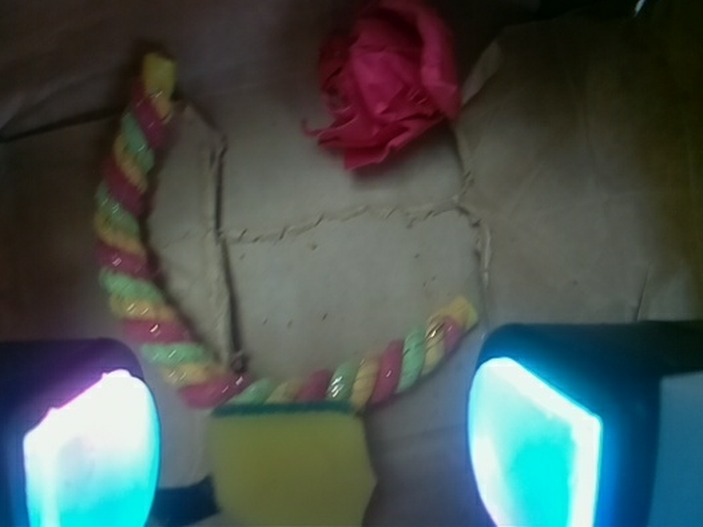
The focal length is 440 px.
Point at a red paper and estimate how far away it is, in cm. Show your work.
Pixel: (385, 80)
Opposite edges: (330, 111), (451, 35)
Size in pixels = √((451 - 330)² + (111 - 35)²) = 143 px
Physical size ≈ 4.6 cm
Distance from the camera = focal length · physical size / size in pixels = 440 · 4.6 / 143 = 14.2 cm
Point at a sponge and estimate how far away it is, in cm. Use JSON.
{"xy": [290, 468], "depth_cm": 12.7}
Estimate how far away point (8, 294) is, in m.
0.186
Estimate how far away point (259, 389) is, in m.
0.155
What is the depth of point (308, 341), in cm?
17.9
